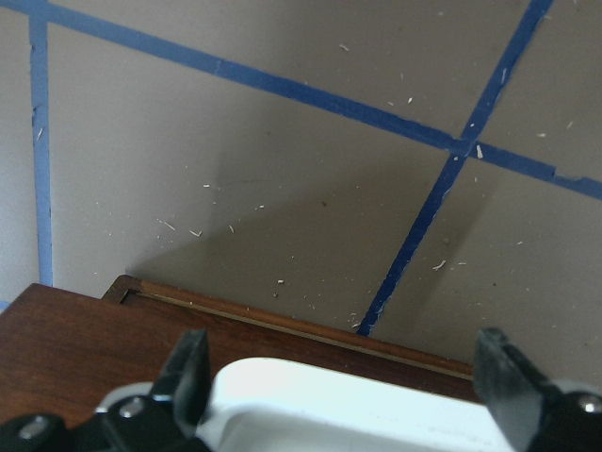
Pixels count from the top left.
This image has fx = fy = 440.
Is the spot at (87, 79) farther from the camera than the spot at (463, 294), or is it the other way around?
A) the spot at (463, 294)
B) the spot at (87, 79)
A)
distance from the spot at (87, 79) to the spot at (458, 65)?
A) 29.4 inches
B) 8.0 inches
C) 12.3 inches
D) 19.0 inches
B)
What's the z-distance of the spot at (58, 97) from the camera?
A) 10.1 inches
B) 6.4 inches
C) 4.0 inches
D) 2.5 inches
A)
